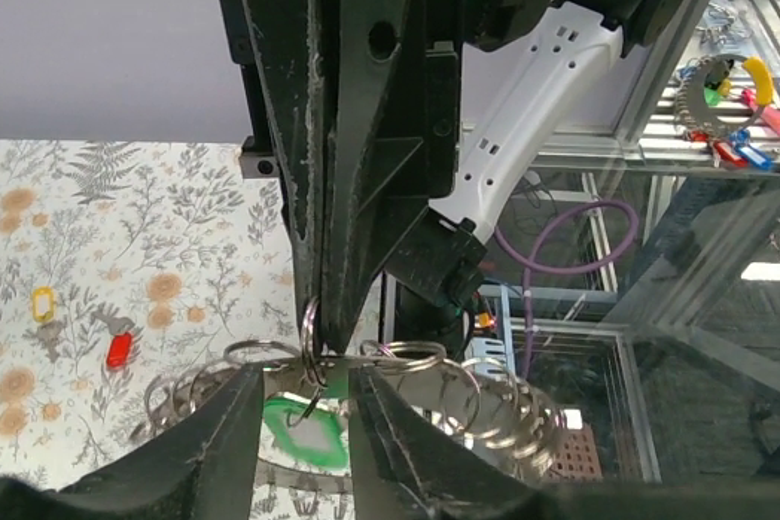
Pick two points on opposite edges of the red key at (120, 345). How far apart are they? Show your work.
Real size ≈ 4.2 cm
Edges: (115, 370), (124, 332)
Apparent size = √((124 − 115)² + (370 − 332)²) = 39 px
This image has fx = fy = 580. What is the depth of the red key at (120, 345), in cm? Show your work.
Distance from the camera = focal length × real size / apparent size = 580 × 4.2 / 39 = 62.5 cm
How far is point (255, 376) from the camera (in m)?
0.13
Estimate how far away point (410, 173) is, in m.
0.19
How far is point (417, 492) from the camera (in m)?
0.07
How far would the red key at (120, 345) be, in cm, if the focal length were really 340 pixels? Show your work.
Distance from the camera = focal length × real size / apparent size = 340 × 4.2 / 39 = 36.6 cm
